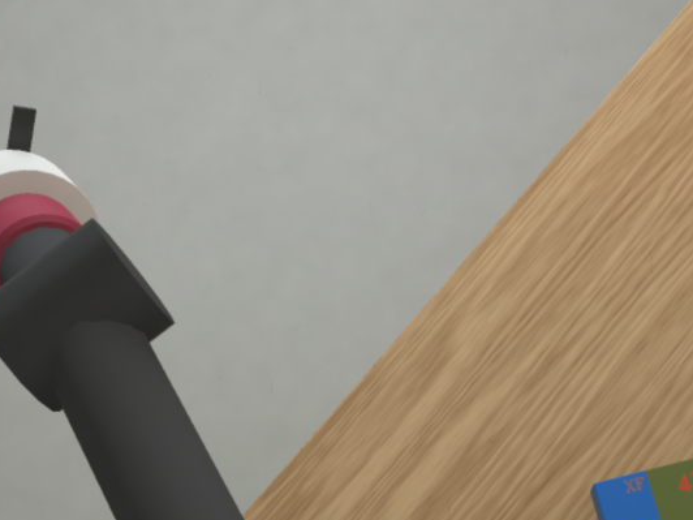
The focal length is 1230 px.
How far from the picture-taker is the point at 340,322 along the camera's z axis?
198.3 centimetres

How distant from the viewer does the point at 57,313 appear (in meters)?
0.51

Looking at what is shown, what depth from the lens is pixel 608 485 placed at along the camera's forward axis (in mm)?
972

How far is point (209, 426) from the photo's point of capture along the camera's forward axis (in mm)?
1959

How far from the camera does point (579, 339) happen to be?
1066 mm

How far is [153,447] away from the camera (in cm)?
48.0

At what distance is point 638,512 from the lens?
37.88 inches

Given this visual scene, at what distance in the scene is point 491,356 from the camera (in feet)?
3.52
